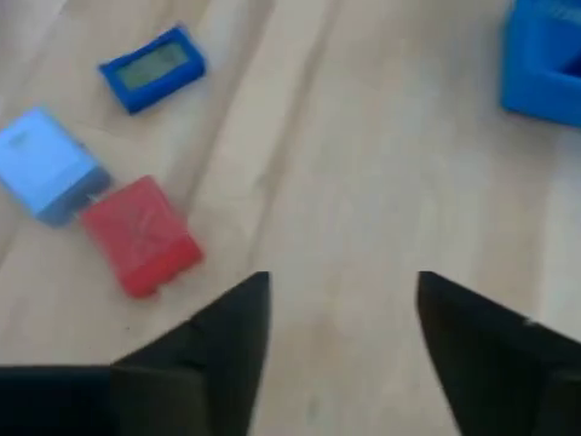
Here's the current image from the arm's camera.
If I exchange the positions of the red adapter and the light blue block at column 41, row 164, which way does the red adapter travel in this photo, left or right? left
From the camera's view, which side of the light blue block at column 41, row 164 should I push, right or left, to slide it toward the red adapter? left
